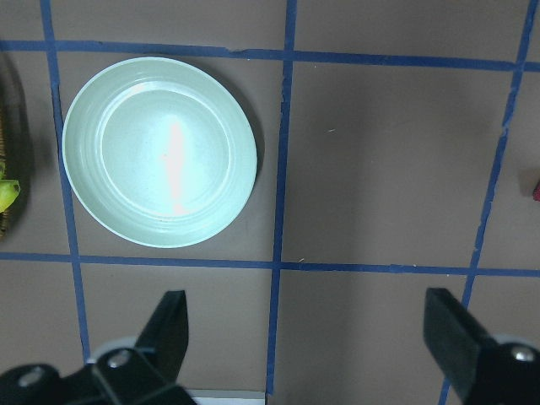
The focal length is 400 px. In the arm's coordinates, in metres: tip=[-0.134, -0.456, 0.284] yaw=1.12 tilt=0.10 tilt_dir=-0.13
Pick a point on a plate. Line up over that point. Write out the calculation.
Plate: at (160, 152)
Going straight down, the gripper lands at: (284, 159)
Gap right in the picture ≈ -0.133 m
Gap up in the picture ≈ 0.011 m
Picture right, in the arm's axes = (cos(yaw), sin(yaw)) = (cos(1.12), sin(1.12)) = (0.436, 0.900)
Picture up, in the arm's axes = (-sin(yaw), cos(yaw)) = (-0.900, 0.436)
Move = gap right * picture right + gap up * picture up = -0.133 * (0.436, 0.900) + 0.011 * (-0.900, 0.436) = (-0.068, -0.115) m
Target = tip + move = (-0.134, -0.456) + (-0.068, -0.115) = (-0.202, -0.571) m
Length of the move = sqrt((-0.068)^2 + (-0.115)^2) = 0.134 m
Already lined up (within 0.02 m)? 0.134 >= 0.02, so no
